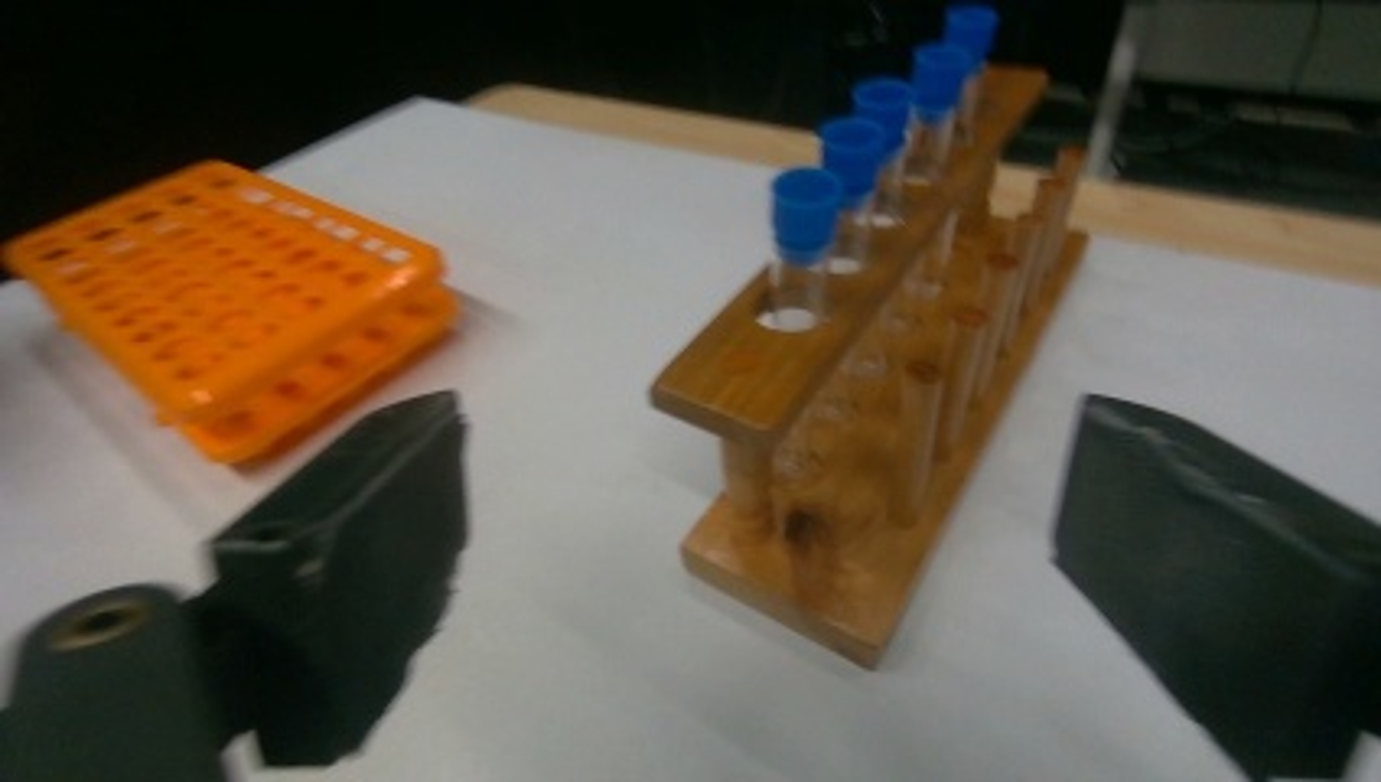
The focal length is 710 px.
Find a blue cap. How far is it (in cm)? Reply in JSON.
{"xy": [809, 190], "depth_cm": 16.8}
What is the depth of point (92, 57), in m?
0.834
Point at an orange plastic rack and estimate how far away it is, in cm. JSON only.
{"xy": [252, 301], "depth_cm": 30.6}
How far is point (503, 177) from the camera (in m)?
0.488
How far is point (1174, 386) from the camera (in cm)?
27.0
